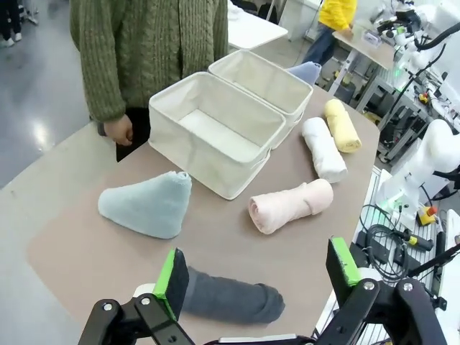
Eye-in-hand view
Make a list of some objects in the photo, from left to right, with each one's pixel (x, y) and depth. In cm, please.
light blue folded towel: [157, 207], 44.0 cm
white fabric storage basket: [220, 134], 73.9 cm
dark gray rolled towel: [220, 299], 40.8 cm
pink rolled towel: [270, 212], 54.0 cm
white fabric storage basket: [289, 95], 82.9 cm
light blue folded towel: [309, 72], 82.9 cm
white rolled towel: [330, 166], 67.6 cm
yellow rolled towel: [340, 124], 81.2 cm

